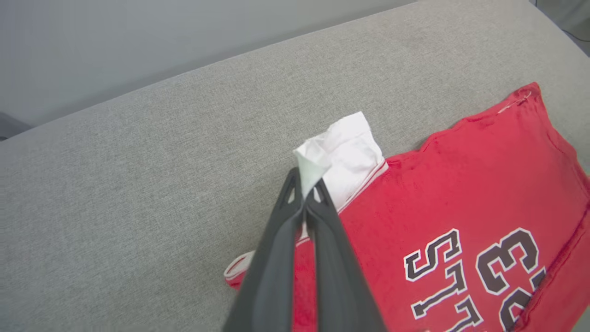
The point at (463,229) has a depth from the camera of 22 cm.
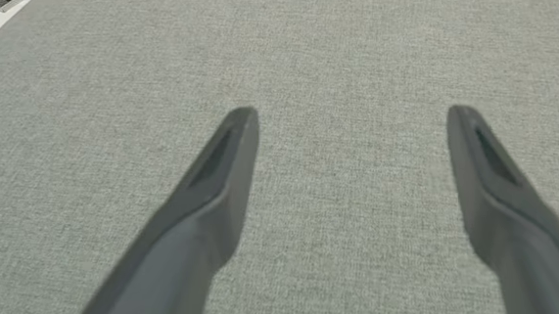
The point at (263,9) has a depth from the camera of 33 cm.
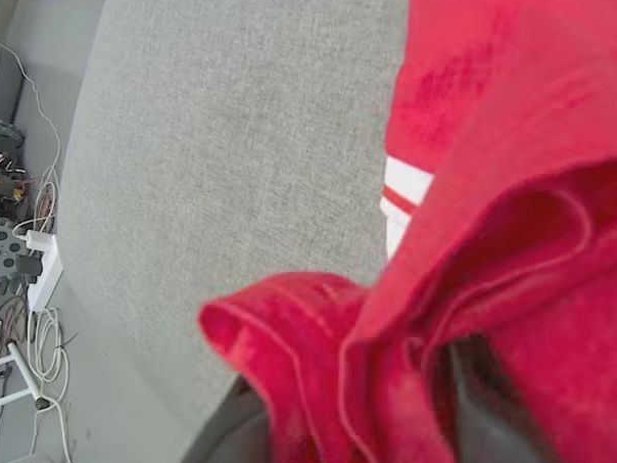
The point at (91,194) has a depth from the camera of 35 cm.
